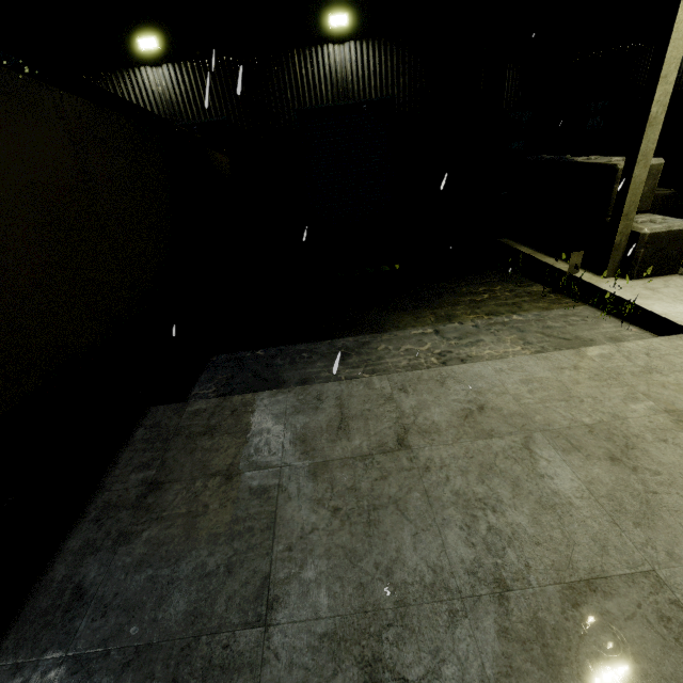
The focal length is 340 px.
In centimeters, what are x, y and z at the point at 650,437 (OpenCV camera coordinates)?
(278, 86, 307)

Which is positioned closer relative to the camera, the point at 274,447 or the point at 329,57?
the point at 274,447

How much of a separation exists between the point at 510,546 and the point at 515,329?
15.0ft

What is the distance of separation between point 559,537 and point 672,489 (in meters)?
1.06

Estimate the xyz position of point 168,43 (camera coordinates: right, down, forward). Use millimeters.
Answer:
(-4602, -7916, 9062)

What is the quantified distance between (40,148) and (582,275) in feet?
26.3

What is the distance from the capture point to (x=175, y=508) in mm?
2973

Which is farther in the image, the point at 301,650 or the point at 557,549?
the point at 557,549

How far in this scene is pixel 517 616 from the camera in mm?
2055

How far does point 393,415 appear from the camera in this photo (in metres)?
3.68

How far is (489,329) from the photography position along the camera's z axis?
630 centimetres

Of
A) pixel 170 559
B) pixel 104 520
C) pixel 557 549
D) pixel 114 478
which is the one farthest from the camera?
pixel 114 478

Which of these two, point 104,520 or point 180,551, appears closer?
point 180,551

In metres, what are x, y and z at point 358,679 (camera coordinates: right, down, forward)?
(0.09, 1.87, 1.89)

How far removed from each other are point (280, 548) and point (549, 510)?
2.06m

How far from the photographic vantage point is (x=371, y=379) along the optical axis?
430 centimetres

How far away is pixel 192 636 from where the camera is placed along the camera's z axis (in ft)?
7.04

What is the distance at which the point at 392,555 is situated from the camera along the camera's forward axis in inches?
95.9

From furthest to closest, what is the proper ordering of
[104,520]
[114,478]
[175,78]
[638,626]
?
[175,78]
[114,478]
[104,520]
[638,626]

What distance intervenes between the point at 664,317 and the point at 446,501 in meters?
5.11

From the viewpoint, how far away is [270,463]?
10.8 feet

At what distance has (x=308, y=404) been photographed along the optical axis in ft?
13.1

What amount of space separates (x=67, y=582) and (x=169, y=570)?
2.49 feet
